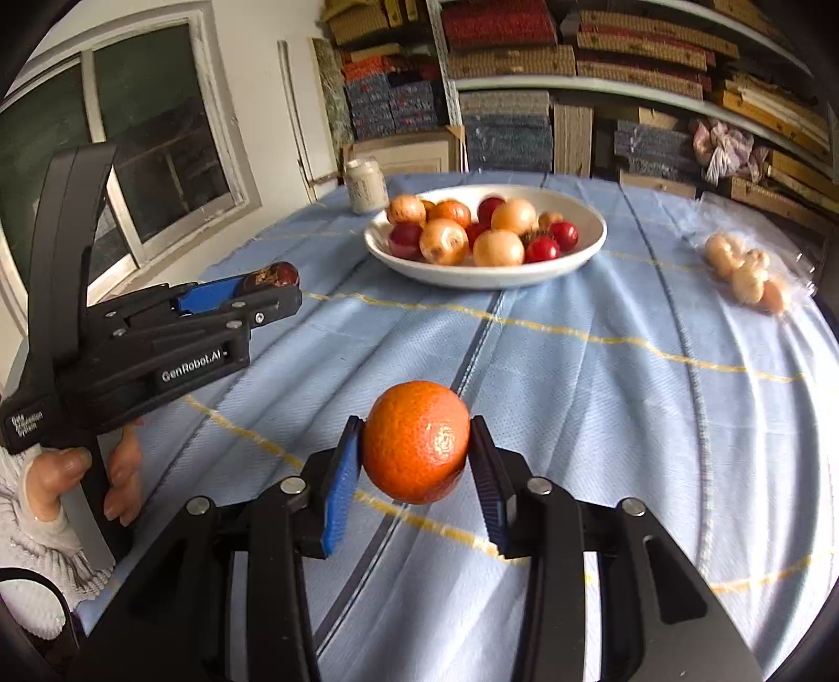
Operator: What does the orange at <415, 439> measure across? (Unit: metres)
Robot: 0.04 m
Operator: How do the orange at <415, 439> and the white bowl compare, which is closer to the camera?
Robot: the orange
